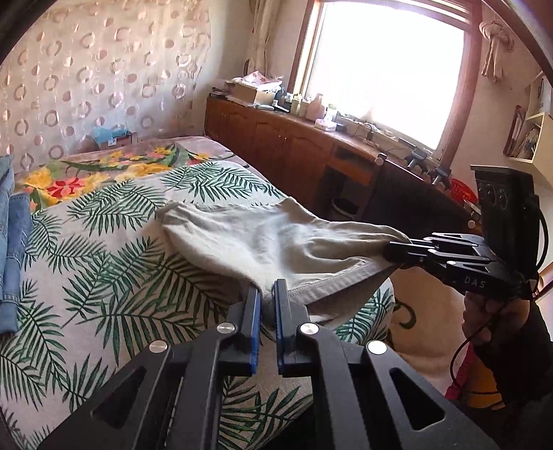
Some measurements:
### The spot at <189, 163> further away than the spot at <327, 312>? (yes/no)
yes

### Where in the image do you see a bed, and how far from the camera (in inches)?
<106, 263>, 8.6 inches

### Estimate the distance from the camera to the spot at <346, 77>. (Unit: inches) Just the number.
57.9

